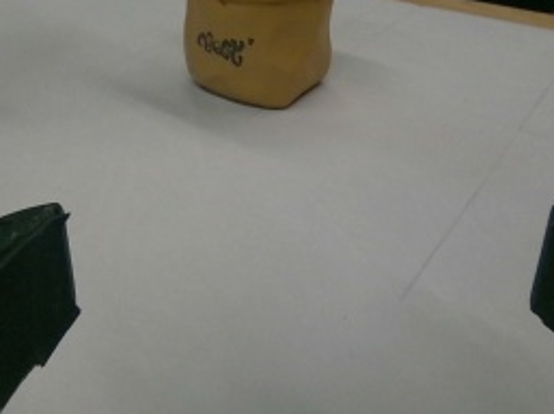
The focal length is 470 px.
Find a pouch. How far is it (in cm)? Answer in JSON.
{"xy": [259, 29], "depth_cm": 22.9}
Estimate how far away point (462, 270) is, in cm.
16.7
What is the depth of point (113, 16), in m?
0.385
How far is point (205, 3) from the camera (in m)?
0.239
